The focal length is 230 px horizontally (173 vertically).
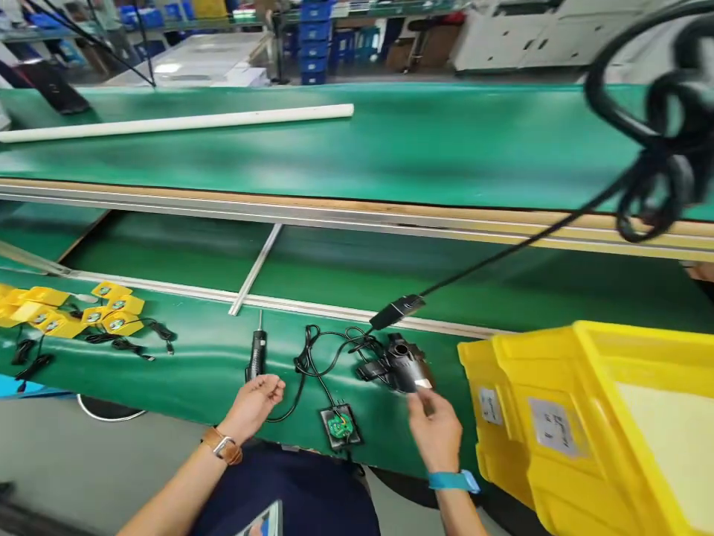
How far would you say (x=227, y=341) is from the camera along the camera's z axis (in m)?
0.601

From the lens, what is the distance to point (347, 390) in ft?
1.909

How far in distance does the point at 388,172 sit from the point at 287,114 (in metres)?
0.223

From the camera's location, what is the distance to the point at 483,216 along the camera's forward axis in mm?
317

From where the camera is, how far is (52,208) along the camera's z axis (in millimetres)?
584

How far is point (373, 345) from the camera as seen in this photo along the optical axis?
612mm

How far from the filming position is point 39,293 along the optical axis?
0.488m

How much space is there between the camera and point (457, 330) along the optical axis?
0.749 metres

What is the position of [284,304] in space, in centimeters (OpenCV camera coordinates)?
(-22.1, 14.9, 69.0)

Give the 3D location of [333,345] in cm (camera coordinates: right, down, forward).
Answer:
(-6.7, 28.0, 63.9)

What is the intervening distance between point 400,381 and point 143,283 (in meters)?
0.850

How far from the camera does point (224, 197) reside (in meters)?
0.249

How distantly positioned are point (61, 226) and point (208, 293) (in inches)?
27.94

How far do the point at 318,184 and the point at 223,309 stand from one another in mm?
549

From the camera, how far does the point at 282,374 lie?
0.570m

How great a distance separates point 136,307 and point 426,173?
880mm

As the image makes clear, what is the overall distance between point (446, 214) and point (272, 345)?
57.9cm

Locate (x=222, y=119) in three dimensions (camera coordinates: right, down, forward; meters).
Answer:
(-0.207, -0.312, 0.328)
